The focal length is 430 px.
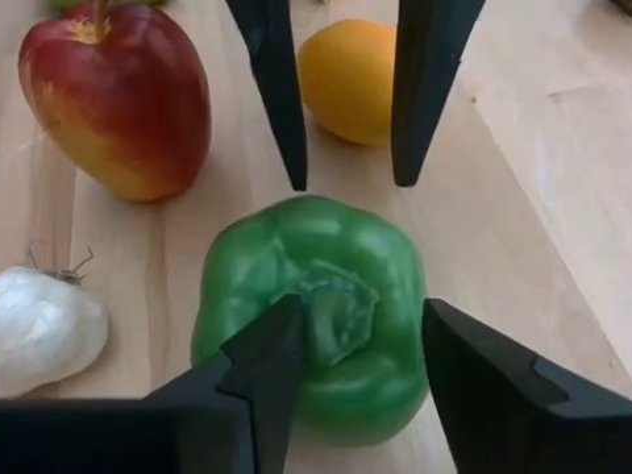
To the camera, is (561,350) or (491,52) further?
(491,52)

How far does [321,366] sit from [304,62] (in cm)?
16.3

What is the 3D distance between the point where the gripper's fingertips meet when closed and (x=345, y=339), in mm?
10

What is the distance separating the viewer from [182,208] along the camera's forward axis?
225mm

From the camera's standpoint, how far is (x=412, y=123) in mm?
116

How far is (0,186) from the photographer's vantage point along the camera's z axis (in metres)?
0.238

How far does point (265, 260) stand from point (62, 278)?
10.5 centimetres

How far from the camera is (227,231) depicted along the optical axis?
0.421ft

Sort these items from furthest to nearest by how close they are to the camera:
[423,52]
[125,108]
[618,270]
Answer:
[618,270] → [125,108] → [423,52]

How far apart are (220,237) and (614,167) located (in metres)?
0.218

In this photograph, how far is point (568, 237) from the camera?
20.7 cm

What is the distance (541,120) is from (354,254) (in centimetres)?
18.9

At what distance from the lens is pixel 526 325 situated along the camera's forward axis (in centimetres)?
18.5

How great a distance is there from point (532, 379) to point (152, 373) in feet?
0.529

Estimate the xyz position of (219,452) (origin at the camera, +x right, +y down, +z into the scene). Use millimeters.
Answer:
(-10, 23, 45)

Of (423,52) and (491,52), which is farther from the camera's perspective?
(491,52)

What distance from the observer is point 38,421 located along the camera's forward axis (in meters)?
0.035

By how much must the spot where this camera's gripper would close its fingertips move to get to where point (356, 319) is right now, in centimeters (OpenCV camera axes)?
(-0.3, 0.3, 0.5)

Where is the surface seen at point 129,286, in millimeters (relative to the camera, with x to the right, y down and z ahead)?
(-88, 23, 203)

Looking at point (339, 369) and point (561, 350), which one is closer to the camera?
point (339, 369)

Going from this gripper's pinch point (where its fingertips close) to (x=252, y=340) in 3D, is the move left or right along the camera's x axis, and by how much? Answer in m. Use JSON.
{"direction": "left", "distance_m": 0.025}

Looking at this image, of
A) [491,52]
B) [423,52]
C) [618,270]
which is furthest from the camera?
[491,52]

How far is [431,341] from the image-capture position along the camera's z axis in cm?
9.7

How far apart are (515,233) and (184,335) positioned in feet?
0.540

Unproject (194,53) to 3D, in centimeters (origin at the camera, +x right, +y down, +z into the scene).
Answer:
(-5.5, -8.2, 19.2)

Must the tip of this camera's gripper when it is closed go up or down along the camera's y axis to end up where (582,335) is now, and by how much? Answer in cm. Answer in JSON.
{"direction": "down", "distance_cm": 2.4}

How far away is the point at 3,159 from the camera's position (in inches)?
9.72
